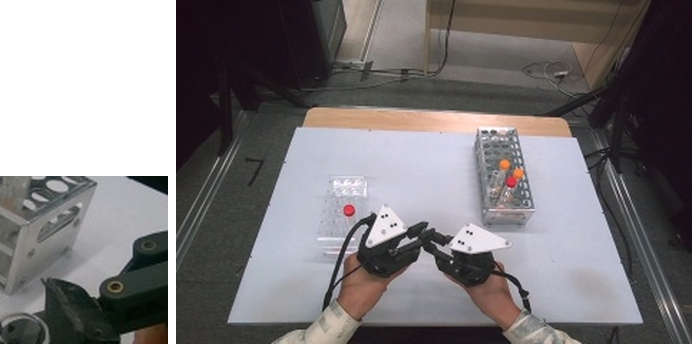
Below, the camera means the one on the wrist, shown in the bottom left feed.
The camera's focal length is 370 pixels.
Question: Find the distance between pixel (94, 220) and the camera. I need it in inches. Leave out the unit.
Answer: 17.2

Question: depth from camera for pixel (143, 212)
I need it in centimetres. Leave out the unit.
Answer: 48.4

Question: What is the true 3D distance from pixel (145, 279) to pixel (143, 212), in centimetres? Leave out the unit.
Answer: 36.2

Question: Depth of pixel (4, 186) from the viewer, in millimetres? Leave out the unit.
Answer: 288

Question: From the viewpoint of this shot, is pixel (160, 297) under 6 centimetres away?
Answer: No

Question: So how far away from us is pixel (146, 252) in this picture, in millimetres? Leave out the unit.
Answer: 142

